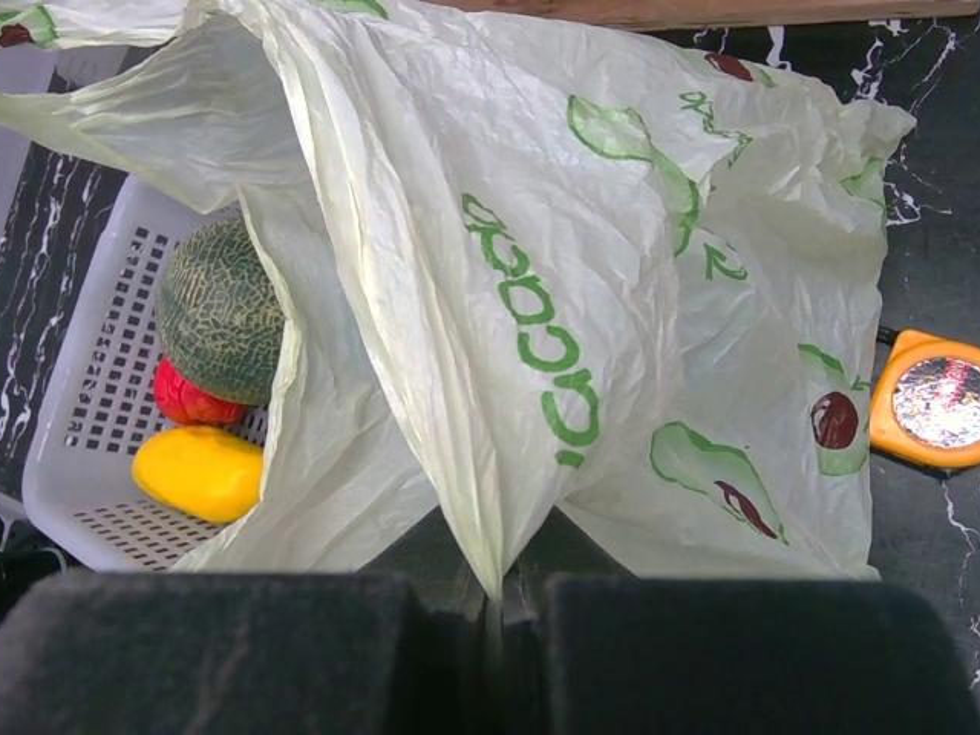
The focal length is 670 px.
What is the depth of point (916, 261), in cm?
32.2
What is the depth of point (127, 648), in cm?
3.1
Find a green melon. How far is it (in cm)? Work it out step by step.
Pixel: (219, 317)
Opposite edges: (186, 239), (250, 403)
Size in the image = √((250 - 186)² + (403 - 239)²) = 176 px
Real size ≈ 10.3 cm
Distance from the camera = focal length × real size / size in the image = 670 × 10.3 / 176 = 39.2 cm
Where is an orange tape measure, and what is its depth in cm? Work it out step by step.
Pixel: (950, 394)
Opposite edges: (941, 466), (956, 341)
Size in the image = √((956 - 941)² + (466 - 341)²) = 126 px
Real size ≈ 5.6 cm
Distance from the camera = focal length × real size / size in the image = 670 × 5.6 / 126 = 29.8 cm
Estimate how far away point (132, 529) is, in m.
0.43
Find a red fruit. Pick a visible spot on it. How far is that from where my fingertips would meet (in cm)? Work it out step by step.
Where the fingertips would meet: at (498, 459), depth ≈ 14.9 cm
Red fruit: at (187, 405), depth ≈ 45.5 cm
Forward = object depth - fingertip depth = 45.5 - 14.9 = 30.6 cm
Right of the fingertips ≈ -21.7 cm
Down from the fingertips ≈ 0.2 cm
Straight-line distance = √(forward² + right² + down²) = √(30.6² + (-21.7)² + 0.2²) = 37.5 cm
